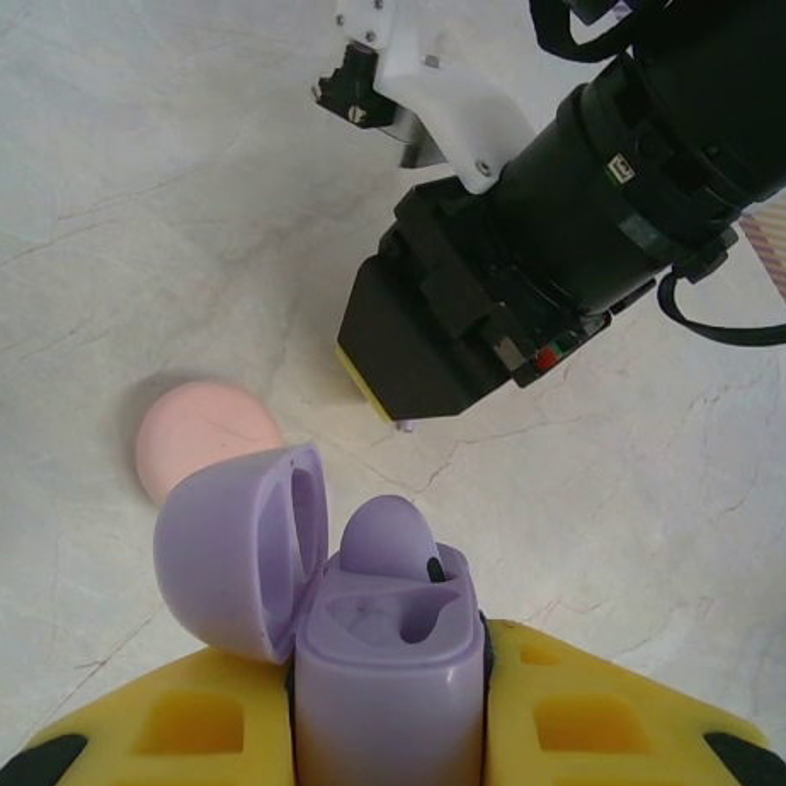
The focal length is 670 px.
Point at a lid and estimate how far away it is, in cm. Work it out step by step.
Pixel: (240, 528)
Edge pixels: (235, 460), (249, 656)
Apparent size = sqrt((249 - 235)**2 + (656 - 460)**2) = 196 px
True size ~ 2.1 cm
Distance = focal length * true size / apparent size = 670 * 2.1 / 196 = 7.2 cm
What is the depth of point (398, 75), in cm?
21.2
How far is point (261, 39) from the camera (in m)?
0.319
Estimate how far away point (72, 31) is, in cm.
26.3
